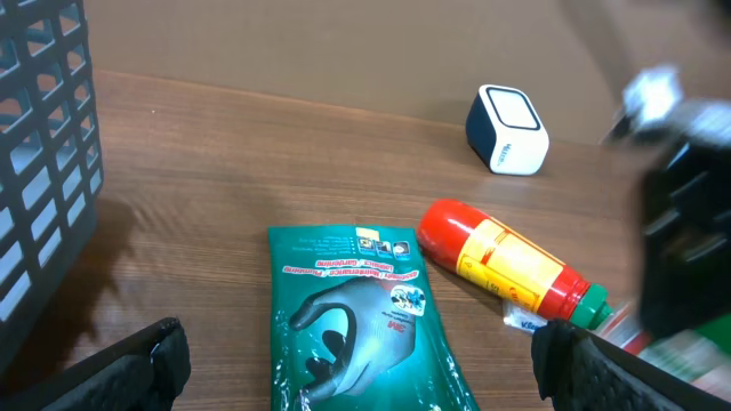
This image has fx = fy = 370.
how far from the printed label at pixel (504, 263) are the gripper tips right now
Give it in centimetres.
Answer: 22.9 cm
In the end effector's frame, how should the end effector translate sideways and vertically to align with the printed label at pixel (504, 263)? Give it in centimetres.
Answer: 10.9 cm to the right and 9.8 cm down
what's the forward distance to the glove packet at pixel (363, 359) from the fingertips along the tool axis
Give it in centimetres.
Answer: 10.4 cm
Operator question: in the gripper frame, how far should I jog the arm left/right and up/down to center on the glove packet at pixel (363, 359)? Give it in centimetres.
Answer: 0.2 cm to the left and 12.5 cm down
